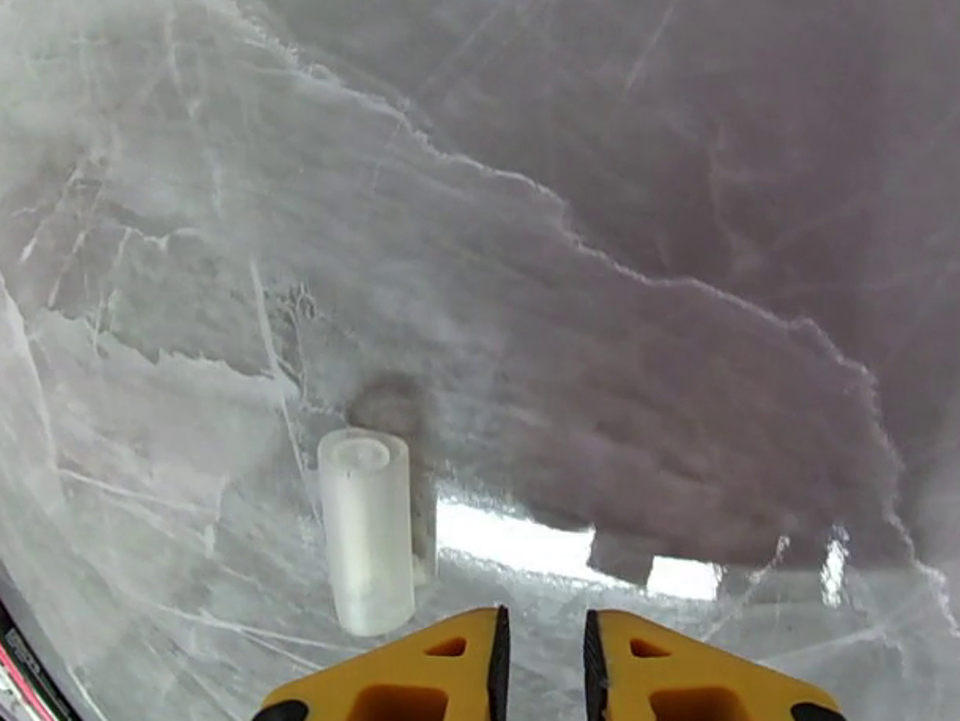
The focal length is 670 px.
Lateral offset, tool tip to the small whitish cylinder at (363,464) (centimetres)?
left: 3.1 cm
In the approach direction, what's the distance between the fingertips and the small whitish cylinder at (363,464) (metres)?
0.020 m
